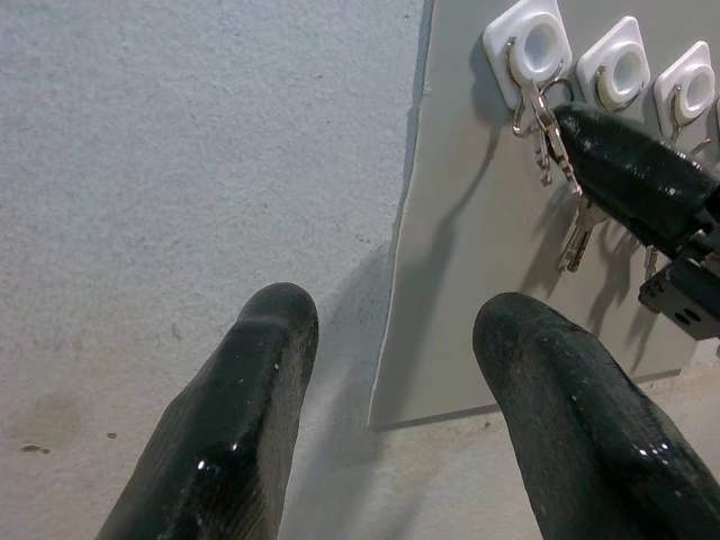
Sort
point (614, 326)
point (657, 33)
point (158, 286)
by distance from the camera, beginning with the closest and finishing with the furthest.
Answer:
point (158, 286)
point (657, 33)
point (614, 326)

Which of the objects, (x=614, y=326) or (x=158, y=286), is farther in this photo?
(x=614, y=326)

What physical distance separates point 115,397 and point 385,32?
7.24 inches

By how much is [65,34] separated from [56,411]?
0.139 metres

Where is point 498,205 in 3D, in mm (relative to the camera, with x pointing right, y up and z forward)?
(69, 32, 229)

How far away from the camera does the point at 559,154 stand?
172mm

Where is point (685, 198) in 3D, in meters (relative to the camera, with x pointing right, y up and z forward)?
(0.107, 0.023, 0.149)

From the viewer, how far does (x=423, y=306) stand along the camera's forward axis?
23.5 centimetres

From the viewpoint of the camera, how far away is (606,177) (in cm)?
16.4

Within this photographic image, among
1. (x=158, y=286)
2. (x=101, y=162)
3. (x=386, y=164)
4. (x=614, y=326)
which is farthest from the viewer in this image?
(x=614, y=326)

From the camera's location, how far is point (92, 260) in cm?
16.8

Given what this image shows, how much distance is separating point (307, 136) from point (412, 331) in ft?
0.371

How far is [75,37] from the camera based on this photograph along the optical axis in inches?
5.64

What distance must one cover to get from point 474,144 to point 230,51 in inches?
4.42

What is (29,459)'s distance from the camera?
184mm

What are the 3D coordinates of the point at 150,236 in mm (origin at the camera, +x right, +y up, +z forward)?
(-79, 12, 172)

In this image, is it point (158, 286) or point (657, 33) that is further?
point (657, 33)

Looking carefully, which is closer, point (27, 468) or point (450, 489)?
point (27, 468)

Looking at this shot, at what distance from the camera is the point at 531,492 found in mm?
80

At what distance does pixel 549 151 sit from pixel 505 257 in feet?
0.252

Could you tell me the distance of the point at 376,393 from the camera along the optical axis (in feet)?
0.807

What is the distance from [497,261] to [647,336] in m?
0.164

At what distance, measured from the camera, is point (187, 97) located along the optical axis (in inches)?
6.37
